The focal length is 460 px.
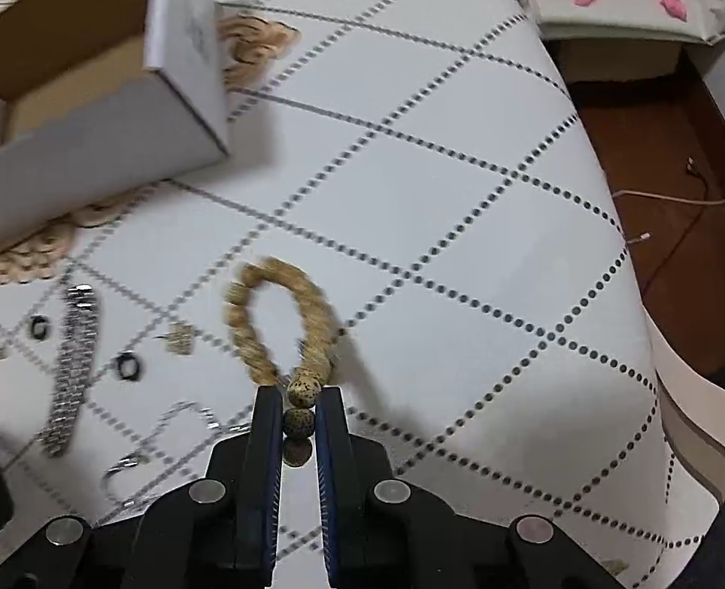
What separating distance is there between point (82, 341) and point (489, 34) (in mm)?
249

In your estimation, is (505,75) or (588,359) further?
(505,75)

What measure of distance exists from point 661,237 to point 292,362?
636 millimetres

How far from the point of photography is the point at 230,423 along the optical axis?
0.177 m

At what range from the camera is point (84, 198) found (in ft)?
0.650

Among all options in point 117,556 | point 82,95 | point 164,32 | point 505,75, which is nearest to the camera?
point 117,556

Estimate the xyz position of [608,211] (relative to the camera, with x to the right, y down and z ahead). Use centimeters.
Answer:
(10.5, -3.4, 17.6)

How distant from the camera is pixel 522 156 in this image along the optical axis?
183mm

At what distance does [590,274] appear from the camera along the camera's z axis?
17.0 cm

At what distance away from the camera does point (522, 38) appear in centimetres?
19.4

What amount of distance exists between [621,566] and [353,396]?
138 mm

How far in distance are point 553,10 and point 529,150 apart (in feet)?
1.398

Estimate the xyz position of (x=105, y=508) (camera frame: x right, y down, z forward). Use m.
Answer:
(-0.115, 0.101, 0.175)

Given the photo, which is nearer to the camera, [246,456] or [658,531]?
[246,456]

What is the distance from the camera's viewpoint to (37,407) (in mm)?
188

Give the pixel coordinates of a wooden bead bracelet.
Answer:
(277, 311)

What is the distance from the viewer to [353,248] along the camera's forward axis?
0.185 meters

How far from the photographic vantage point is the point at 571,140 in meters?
0.182
